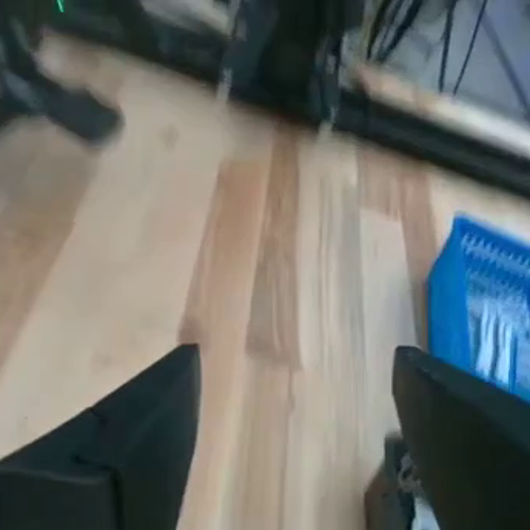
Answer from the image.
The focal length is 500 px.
For the fingertips to be even with the blue basket at <501, 278>, the arm must advance 12 inches.
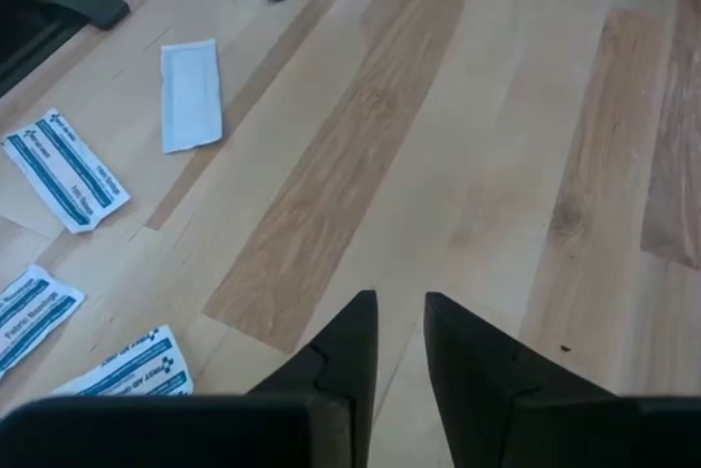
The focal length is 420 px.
For the fingertips to be even with the small white packet at <77, 186>, the arm must advance 5 inches.
